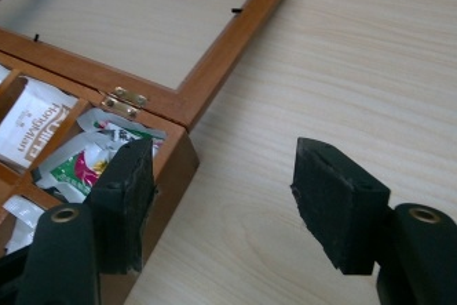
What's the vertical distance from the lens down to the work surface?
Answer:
Around 19.0 centimeters.
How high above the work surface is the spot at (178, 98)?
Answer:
Around 4.8 centimeters.
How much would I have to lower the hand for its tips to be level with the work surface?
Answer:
Around 8.6 centimeters.
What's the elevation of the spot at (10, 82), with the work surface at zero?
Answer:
Around 5.2 centimeters.
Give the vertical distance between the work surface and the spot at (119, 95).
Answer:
Around 5.2 centimeters.
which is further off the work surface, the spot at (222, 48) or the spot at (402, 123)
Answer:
The spot at (222, 48).
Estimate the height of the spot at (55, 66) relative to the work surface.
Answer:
Around 5.0 centimeters.
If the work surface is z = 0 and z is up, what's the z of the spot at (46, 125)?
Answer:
Around 4.1 centimeters.
